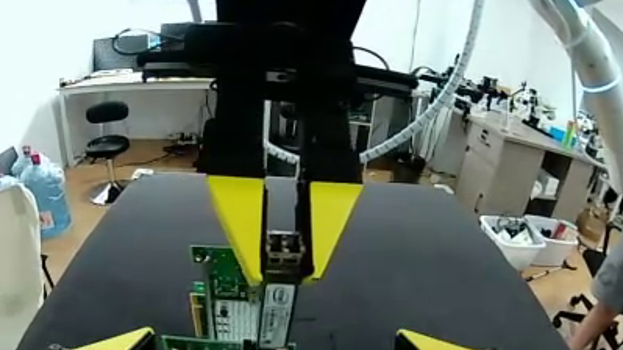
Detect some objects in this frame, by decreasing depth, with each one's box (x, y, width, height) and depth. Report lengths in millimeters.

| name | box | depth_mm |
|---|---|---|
| white desk | [58, 72, 154, 94] | 2225 |
| black stool | [86, 102, 44, 103] | 1870 |
| blue water jug | [20, 153, 52, 86] | 1538 |
| white storage bin | [479, 216, 66, 54] | 1504 |

